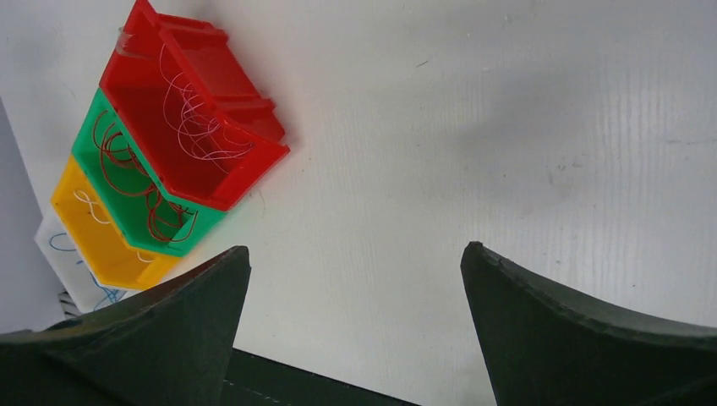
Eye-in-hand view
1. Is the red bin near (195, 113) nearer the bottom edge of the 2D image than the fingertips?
No.
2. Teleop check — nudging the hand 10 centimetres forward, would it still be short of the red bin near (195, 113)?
Yes
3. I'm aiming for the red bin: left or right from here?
In this image, the red bin sits on the gripper's left.
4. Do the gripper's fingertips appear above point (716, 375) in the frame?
Yes.
